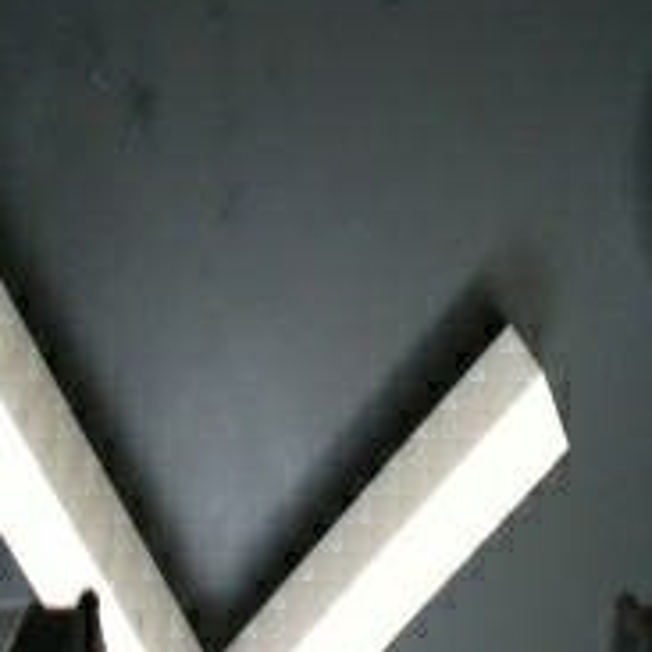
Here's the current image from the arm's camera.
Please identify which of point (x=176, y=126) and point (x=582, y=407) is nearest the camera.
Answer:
Point (x=176, y=126).
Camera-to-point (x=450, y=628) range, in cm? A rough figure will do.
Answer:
25 cm.
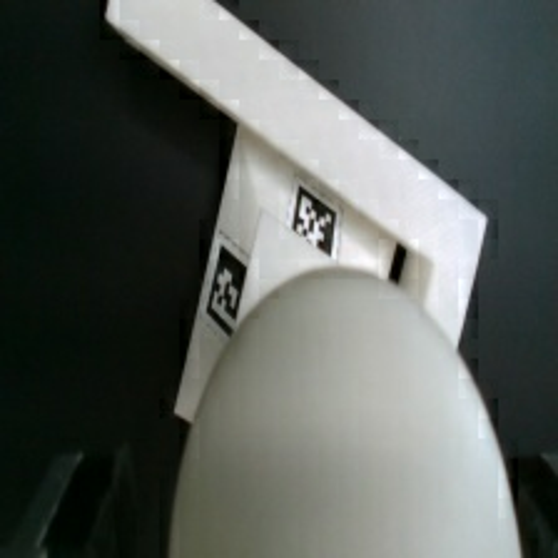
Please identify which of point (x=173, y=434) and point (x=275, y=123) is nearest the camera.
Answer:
Point (x=275, y=123).
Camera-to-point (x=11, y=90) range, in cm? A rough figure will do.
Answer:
19 cm.
